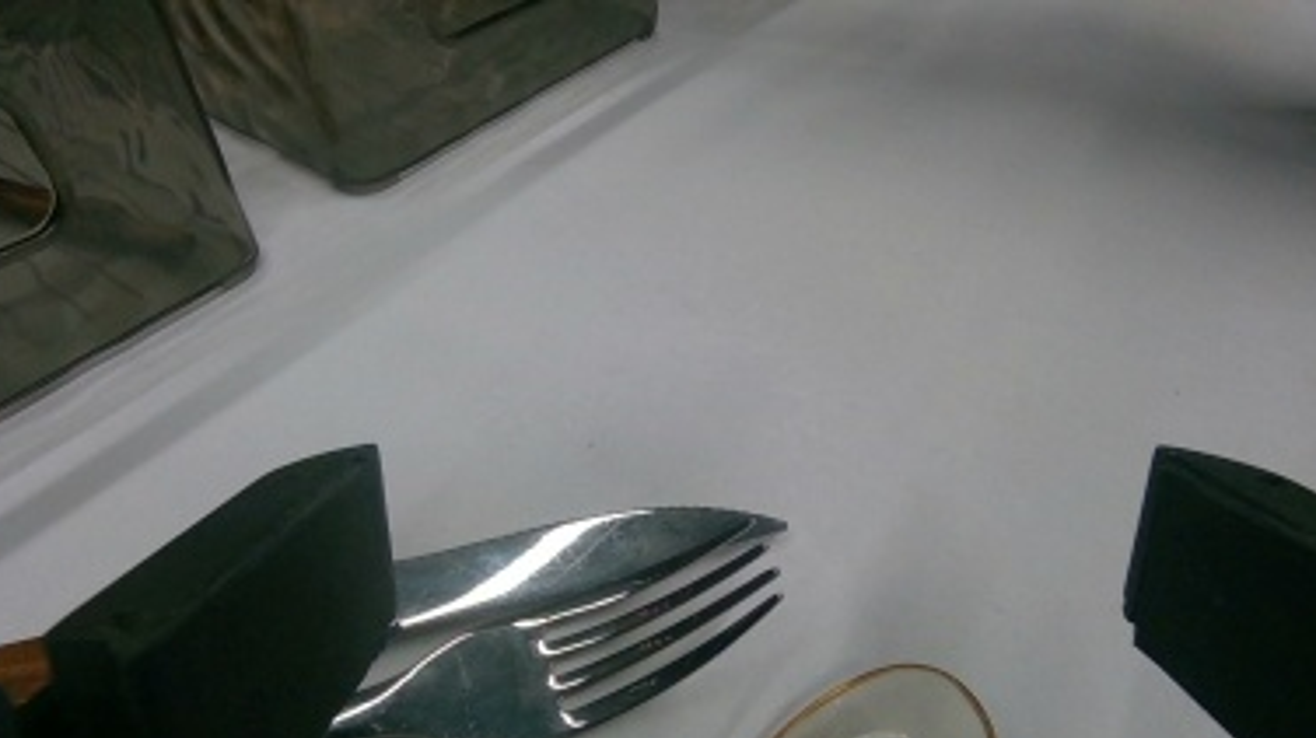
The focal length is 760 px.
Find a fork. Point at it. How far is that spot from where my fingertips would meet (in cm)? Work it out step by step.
Where the fingertips would meet: at (754, 470), depth ≈ 11.4 cm
Fork: at (505, 690), depth ≈ 12.7 cm
Ahead = object depth - fingertip depth = 12.7 - 11.4 = 1.3 cm
Right of the fingertips ≈ -4.0 cm
Down from the fingertips ≈ 3.8 cm
Straight-line distance = √(ahead² + right² + down²) = √(1.3² + (-4.0)² + 3.8²) = 5.7 cm
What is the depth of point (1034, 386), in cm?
19.1
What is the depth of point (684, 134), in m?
0.251
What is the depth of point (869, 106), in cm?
27.6
